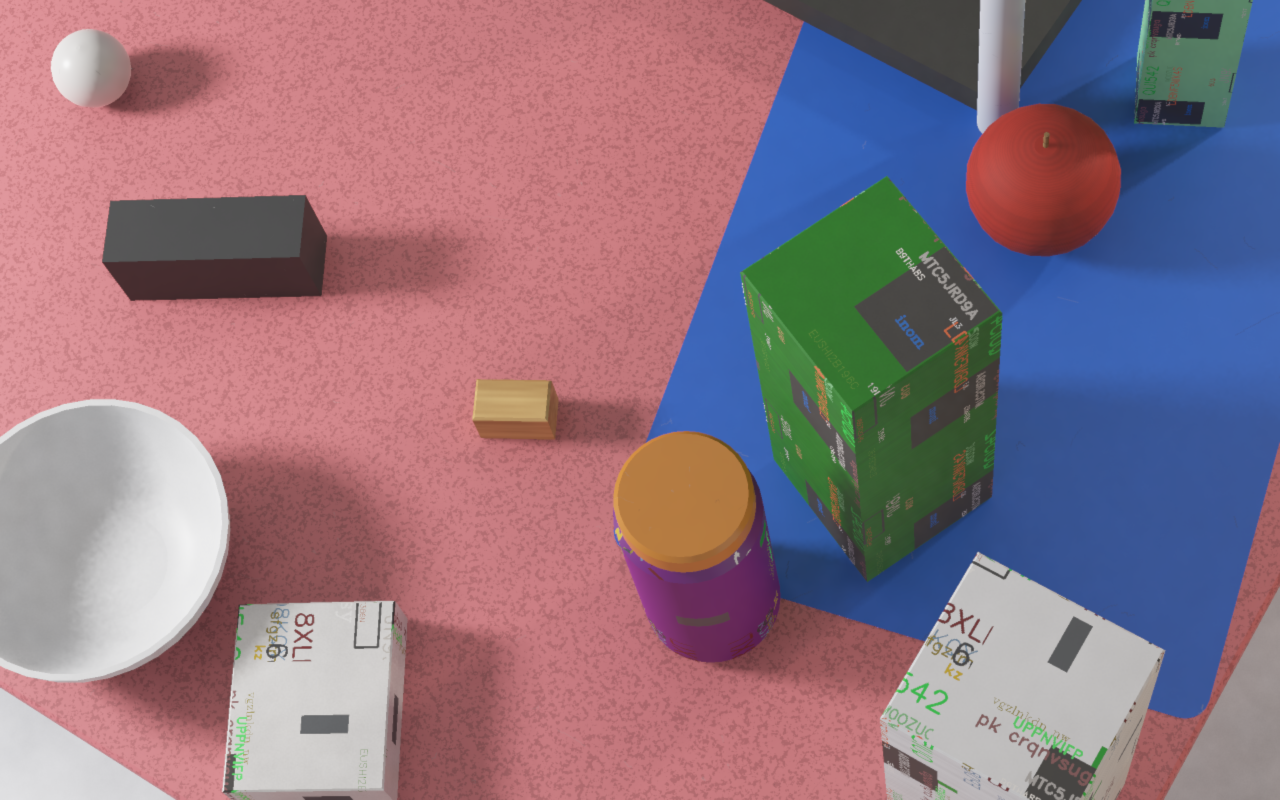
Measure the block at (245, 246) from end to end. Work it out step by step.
Physical size ≈ 10.6 cm
Edge pixels: (103, 250), (325, 245)
Size in the image = sqrt((325 - 103)^2 + (250 - 245)^2) = 222 px
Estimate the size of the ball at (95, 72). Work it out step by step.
Physical size ≈ 3.9 cm
Edge pixels: (62, 40), (119, 96)
Size in the image = sqrt((119 - 62)^2 + (96 - 40)^2) = 80 px
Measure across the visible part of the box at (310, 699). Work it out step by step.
Physical size ≈ 7.6 cm
Edge pixels: (231, 695), (402, 705)
Size in the image = sqrt((402 - 231)^2 + (705 - 695)^2) = 171 px
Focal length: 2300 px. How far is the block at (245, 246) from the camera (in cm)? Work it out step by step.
Depth = focal length * physical size / size in the image = 2300 * 10.6 / 222 = 109.8 cm
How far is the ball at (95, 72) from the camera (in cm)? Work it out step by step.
Depth = focal length * physical size / size in the image = 2300 * 3.9 / 80 = 112.1 cm
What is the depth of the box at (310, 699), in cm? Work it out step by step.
Depth = focal length * physical size / size in the image = 2300 * 7.6 / 171 = 102.2 cm
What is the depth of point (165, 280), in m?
1.123
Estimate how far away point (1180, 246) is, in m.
1.090
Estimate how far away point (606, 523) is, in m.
1.070
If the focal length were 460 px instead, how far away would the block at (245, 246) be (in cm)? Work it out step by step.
Depth = focal length * physical size / size in the image = 460 * 10.6 / 222 = 22.0 cm
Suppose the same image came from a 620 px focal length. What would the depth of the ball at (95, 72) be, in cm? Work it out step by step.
Depth = focal length * physical size / size in the image = 620 * 3.9 / 80 = 30.2 cm
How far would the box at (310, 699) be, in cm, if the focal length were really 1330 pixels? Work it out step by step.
Depth = focal length * physical size / size in the image = 1330 * 7.6 / 171 = 59.1 cm
